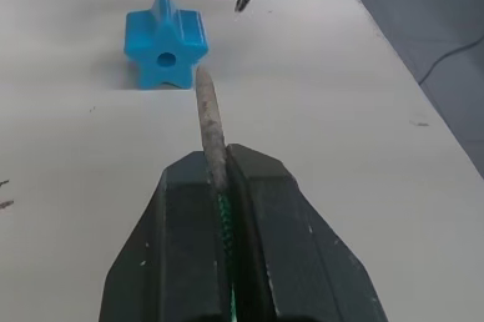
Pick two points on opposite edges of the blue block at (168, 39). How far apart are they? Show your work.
Physical span ≈ 3.2 cm
Edges: (125, 39), (206, 39)
Span in the image = 206 − 125 = 81 px
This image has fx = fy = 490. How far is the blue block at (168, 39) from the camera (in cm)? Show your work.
Depth = focal length × physical span ÷ span in the image = 490 × 3.2 ÷ 81 = 19.4 cm
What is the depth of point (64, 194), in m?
0.164
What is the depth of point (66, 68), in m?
0.218
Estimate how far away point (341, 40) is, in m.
0.237
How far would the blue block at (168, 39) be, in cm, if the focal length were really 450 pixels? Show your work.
Depth = focal length × physical span ÷ span in the image = 450 × 3.2 ÷ 81 = 17.8 cm
